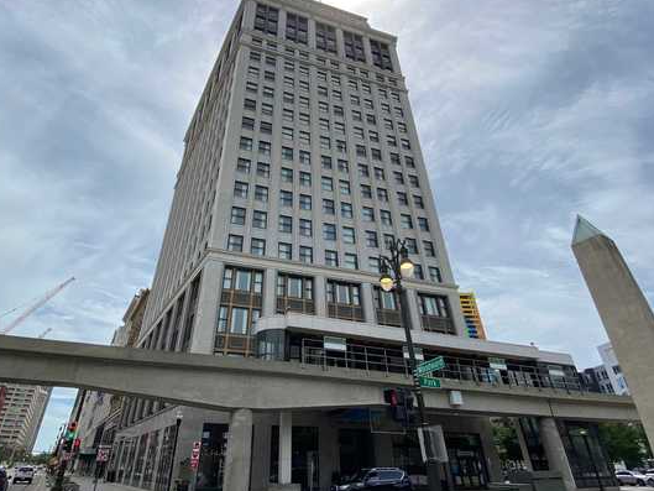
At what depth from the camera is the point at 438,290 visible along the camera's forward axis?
44595 millimetres

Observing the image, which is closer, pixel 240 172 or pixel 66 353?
pixel 66 353

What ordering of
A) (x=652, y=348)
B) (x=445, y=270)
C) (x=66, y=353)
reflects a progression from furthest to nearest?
(x=445, y=270), (x=66, y=353), (x=652, y=348)

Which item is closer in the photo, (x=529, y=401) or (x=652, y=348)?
(x=652, y=348)

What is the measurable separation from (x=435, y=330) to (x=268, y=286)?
1773cm

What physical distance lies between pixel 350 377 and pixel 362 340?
913 cm

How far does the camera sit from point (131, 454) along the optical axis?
152 ft

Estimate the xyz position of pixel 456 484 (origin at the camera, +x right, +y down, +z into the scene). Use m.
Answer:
(11.01, 20.42, 35.02)

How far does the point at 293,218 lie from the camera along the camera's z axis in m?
43.0

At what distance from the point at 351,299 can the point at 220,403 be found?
21145 mm

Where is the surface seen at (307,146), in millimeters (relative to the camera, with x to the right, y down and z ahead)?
(-2530, -11953, 49192)

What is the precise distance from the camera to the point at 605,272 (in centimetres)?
803

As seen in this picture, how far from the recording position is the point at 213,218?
39.4m

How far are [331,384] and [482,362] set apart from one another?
64.7ft

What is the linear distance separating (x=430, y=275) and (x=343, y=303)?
1220cm

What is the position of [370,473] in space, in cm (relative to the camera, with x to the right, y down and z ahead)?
(239, 1289, 2286)

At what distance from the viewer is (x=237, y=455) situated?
68.1ft

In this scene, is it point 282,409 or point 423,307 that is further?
point 423,307

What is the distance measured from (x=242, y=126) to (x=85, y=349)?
110ft

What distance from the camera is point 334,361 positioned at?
1264 inches

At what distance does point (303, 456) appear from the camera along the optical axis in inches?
1172

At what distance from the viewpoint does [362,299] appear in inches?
1606

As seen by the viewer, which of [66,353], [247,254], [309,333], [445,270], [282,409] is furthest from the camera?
[445,270]
